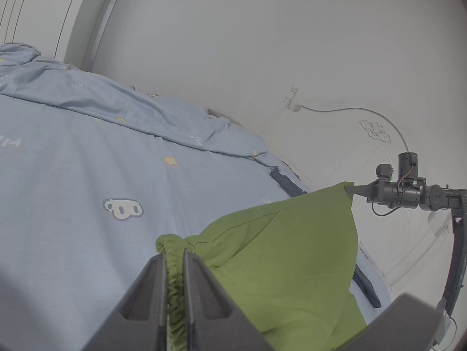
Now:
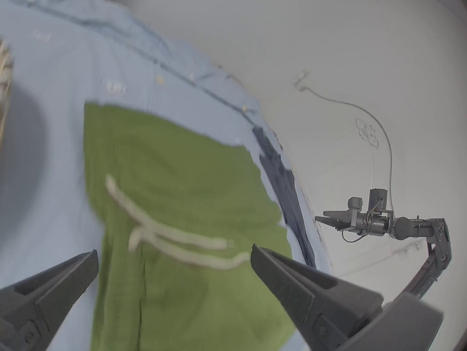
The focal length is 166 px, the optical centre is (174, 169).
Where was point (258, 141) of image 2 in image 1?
[281, 185]
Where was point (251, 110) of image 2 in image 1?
[262, 152]
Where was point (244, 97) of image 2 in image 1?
[250, 140]
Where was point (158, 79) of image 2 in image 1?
[169, 162]
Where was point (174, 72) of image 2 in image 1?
[179, 142]
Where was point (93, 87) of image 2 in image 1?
[96, 219]
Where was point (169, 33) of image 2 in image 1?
[152, 90]
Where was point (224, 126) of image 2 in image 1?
[251, 190]
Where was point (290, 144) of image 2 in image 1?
[304, 169]
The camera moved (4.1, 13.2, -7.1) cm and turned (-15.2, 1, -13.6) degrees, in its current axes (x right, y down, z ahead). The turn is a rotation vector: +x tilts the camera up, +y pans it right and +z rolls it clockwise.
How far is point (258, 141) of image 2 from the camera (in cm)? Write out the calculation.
In image 1: (281, 185)
Lens distortion: too large to triangulate
Depth ≈ 72.4 cm
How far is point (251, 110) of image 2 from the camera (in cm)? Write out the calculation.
In image 1: (262, 152)
Lens distortion: too large to triangulate
Depth ≈ 81.3 cm
